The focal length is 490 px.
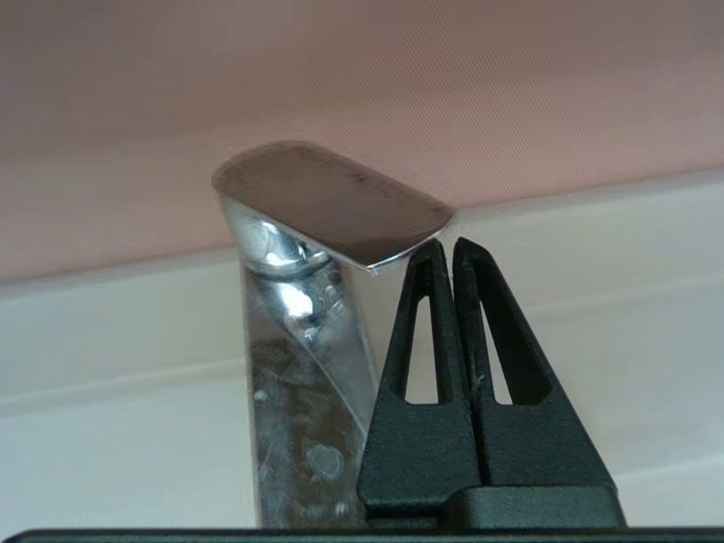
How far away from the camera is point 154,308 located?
316 millimetres

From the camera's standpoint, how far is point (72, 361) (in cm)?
33.1

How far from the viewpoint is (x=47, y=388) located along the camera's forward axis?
340mm

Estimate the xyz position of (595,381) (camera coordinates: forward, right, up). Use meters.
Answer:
(0.274, 0.137, -0.065)

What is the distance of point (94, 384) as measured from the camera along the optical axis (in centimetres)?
34.0

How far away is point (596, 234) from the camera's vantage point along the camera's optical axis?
1.001ft

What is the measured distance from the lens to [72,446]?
321mm

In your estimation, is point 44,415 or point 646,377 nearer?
point 646,377

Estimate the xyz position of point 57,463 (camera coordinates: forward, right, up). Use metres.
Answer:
(0.314, -0.188, -0.120)

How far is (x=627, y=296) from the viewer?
12.21 inches

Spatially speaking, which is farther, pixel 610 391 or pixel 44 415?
pixel 44 415

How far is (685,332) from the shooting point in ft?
0.925

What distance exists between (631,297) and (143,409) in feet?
1.092

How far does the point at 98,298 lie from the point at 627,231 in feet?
1.113

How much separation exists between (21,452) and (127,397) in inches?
2.69
